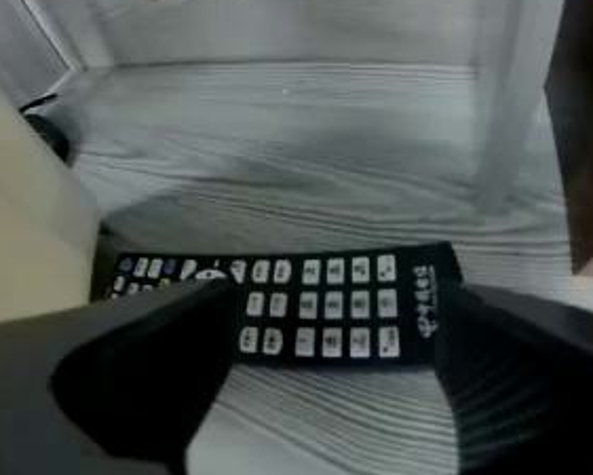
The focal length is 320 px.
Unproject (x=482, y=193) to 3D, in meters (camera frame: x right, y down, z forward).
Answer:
(0.090, -0.017, 0.141)

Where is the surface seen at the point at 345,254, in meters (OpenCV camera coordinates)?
(0.021, 0.008, 0.140)

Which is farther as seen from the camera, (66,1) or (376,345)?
(66,1)

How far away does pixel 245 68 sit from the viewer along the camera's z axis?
0.29 m

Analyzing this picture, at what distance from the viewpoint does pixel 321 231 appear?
0.17 metres

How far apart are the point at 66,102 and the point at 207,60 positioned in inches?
9.40

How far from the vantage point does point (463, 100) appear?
0.19m

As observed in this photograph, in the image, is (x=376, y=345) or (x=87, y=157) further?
(x=87, y=157)

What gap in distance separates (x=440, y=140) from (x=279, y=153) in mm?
107

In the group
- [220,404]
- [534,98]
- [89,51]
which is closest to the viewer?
[534,98]

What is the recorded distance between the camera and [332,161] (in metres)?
0.20

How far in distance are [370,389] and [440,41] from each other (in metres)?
0.23

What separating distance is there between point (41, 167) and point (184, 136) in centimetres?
12.6

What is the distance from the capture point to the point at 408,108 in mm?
199

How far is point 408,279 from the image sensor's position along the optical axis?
0.415ft

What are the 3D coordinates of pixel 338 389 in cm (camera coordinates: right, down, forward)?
(1.7, 6.5, 13.7)

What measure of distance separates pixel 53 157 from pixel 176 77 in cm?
20.7

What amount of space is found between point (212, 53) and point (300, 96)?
14.3 centimetres

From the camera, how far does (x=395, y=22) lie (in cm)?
19.2

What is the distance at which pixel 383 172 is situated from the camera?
18.1 cm

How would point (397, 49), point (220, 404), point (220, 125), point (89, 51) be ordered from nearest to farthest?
point (220, 404)
point (397, 49)
point (220, 125)
point (89, 51)

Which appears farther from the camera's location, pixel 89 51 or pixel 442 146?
pixel 89 51

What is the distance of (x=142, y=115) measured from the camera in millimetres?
295
